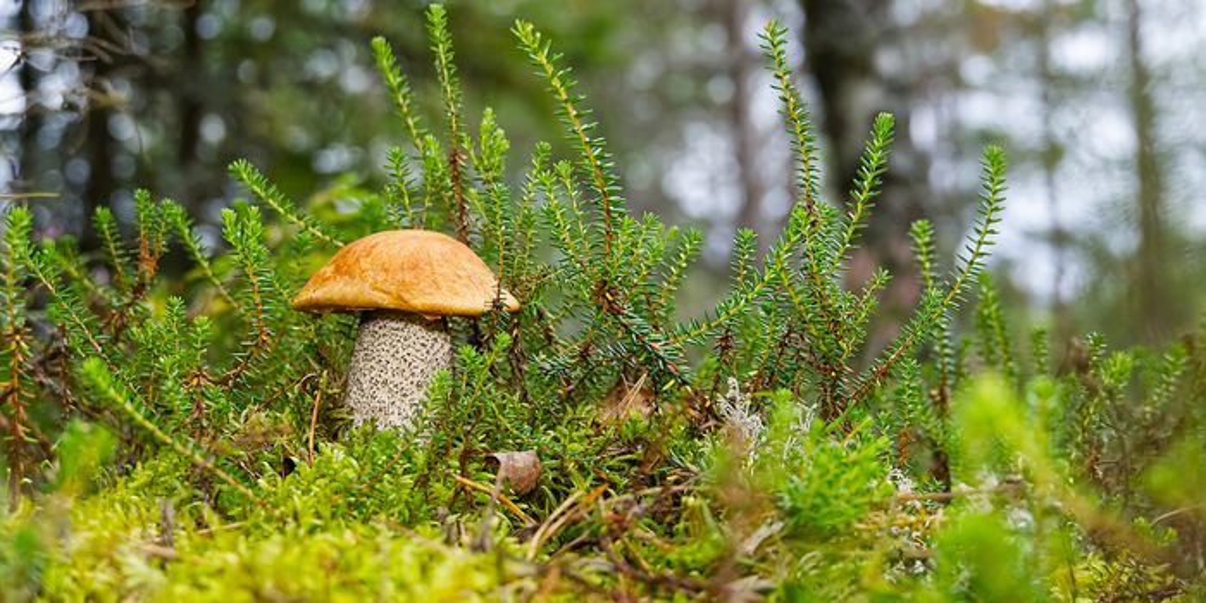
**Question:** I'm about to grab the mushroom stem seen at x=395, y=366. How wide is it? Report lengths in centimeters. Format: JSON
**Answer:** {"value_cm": 3}

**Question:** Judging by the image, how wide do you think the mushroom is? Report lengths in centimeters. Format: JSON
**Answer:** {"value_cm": 8}

